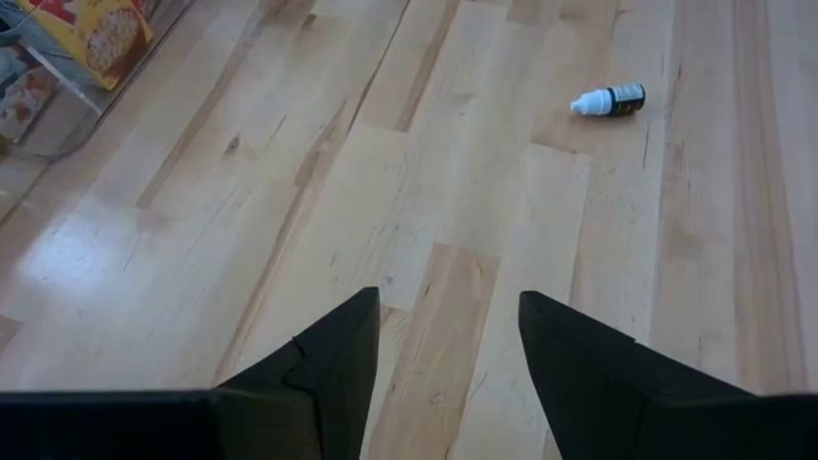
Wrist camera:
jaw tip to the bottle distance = 24.5 cm.
